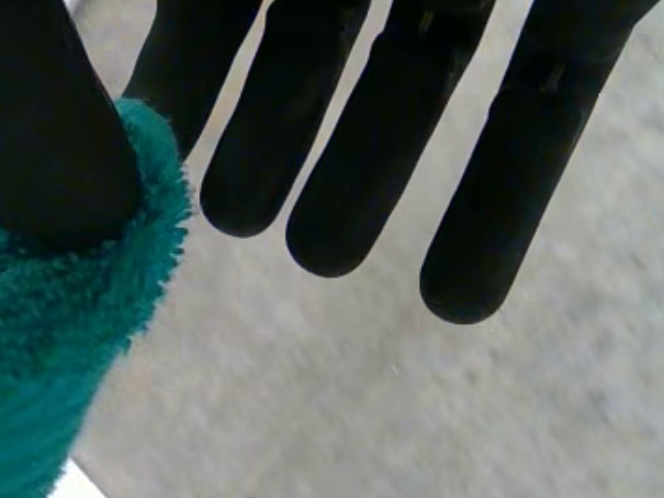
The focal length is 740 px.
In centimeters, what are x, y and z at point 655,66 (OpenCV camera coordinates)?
(28.2, -16.0, 70.0)

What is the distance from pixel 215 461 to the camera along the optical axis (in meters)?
0.755

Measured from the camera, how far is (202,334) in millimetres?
792

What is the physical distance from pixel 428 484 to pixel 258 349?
0.216 meters

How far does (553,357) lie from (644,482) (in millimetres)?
123

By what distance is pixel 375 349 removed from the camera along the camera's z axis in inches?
28.62

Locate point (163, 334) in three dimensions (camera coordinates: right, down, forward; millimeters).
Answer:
(-190, 96, 808)

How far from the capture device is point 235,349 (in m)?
0.776

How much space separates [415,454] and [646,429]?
0.639 feet

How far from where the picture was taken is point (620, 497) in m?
0.633

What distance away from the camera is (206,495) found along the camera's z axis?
751 millimetres

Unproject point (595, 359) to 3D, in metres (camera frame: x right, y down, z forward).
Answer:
(0.225, 0.096, 0.662)

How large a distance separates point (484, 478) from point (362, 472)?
0.368 ft

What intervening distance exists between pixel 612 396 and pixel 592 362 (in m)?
0.032

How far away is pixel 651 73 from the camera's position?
70.0cm

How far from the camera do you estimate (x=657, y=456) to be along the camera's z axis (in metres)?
0.631

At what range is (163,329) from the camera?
80.9 centimetres

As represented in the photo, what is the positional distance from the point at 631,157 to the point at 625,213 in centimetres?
5.1
